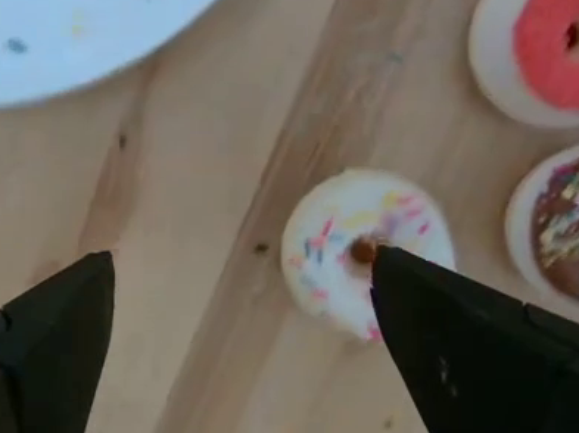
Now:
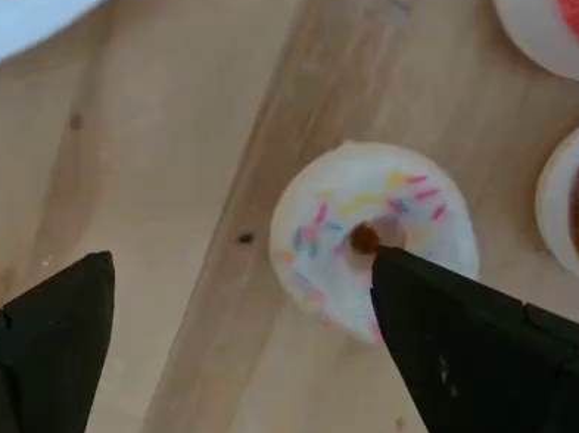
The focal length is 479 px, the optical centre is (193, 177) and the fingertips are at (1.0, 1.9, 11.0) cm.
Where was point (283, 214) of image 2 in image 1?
[293, 228]
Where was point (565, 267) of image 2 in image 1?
[527, 280]
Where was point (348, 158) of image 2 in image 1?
[350, 181]
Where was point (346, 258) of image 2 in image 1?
[347, 266]
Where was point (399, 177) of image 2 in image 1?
[392, 198]
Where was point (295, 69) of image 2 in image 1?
[306, 109]
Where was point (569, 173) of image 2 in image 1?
[530, 201]
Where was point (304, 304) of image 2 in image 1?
[310, 305]
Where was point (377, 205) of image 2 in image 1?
[374, 220]
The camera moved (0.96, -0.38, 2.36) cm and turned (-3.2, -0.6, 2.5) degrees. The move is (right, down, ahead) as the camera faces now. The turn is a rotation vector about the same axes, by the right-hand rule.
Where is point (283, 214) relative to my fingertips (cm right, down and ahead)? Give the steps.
Match in image 1: (293, 228)
Lens distortion: small
Without the rotation = (293, 228) rotated by (3.2, 0.6, -2.5) degrees = (299, 197)
Disparity in y = 197 - 214 = -17 px
Pixels from centre = 197 - 177 = 20 px
Depth = (focal length × move down - pixels from centre × move ahead) / disparity = (479 × (-0.38) - 20 × 2.36) / (-17) = (-182.02 - 47.2) / (-17) = -229.22 / (-17) = 13.5 cm
Right of the camera = (x - centre x) × depth / focal length = (283 - 193) × 13.5 / 479 = 2.5 cm
Down from the camera = (y - centre y) × depth / focal length = (214 - 177) × 13.5 / 479 = 1.0 cm
Offset = (right, down, depth) - fingertips = (2.5, 1.0, 13.5) - (1.0, 1.9, 11.0) = (1.5, -0.9, 2.5) cm
Would the fingertips close on that exact spot? no
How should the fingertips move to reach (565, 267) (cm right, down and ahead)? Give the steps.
Match in image 1: (527, 280)
Lens distortion: small
Without the rotation = (527, 280) rotated by (3.2, 0.6, -2.5) degrees = (535, 238)
Disparity in x = 535 - 565 = -30 px
Pixels from centre = 535 - 193 = 342 px
Depth = (focal length × move right - pixels from centre × move ahead) / disparity = (479 × 0.96 - 342 × 2.36) / (-30) = (459.84 - 807.12) / (-30) = -347.28 / (-30) = 11.6 cm
Right of the camera = (x - centre x) × depth / focal length = (565 - 193) × 11.6 / 479 = 9.0 cm
Down from the camera = (y - centre y) × depth / focal length = (267 - 177) × 11.6 / 479 = 2.2 cm
Offset = (right, down, depth) - fingertips = (9.0, 2.2, 11.6) - (1.0, 1.9, 11.0) = (8.0, 0.3, 0.6) cm
Would the fingertips close on that exact spot? no
